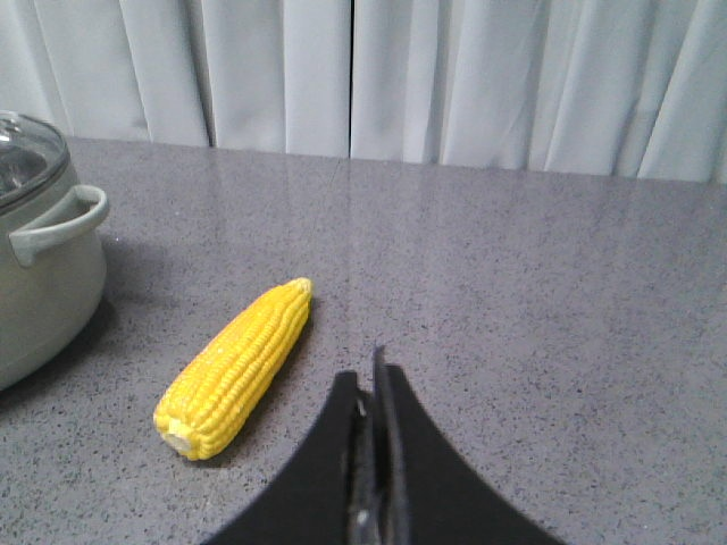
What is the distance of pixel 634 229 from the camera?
0.63 m

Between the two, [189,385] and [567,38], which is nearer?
[189,385]

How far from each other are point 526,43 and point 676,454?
48.9 cm

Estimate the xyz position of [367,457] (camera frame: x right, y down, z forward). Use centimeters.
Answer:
(0.1, 3.3, 9.4)

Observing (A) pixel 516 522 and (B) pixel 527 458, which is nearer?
(A) pixel 516 522

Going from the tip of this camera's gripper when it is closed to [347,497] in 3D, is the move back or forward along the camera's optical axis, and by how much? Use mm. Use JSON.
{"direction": "back", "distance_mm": 45}

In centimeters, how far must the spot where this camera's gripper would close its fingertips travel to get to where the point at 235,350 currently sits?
27.0

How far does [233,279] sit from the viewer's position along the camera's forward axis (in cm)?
52.2

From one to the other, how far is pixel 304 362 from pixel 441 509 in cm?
37.1

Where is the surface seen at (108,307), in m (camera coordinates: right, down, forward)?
(-0.215, 0.041, 0.481)

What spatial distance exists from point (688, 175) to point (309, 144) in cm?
50.5

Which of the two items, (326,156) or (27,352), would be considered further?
(326,156)

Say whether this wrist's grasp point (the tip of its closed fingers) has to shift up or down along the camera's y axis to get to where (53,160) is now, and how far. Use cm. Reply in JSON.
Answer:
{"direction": "up", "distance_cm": 10.1}

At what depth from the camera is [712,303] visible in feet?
1.69

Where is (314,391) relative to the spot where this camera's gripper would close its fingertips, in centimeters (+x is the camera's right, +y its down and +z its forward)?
(-3.6, 6.4, 29.0)

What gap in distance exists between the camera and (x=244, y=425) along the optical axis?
0.38 metres

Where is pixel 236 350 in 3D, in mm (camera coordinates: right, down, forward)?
(-82, 60, 372)

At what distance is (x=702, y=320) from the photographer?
492 mm

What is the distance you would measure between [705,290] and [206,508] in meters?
0.48

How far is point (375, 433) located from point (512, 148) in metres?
0.70

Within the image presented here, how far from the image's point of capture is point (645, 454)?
14.47 inches

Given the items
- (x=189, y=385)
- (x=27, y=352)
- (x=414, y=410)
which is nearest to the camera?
(x=414, y=410)

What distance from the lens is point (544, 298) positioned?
51.2 centimetres

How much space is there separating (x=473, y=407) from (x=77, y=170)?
580 mm

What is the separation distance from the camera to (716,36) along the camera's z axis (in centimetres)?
64.4

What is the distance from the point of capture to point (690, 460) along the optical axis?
36.5cm

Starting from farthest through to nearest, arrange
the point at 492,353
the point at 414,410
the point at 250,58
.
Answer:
the point at 250,58, the point at 492,353, the point at 414,410
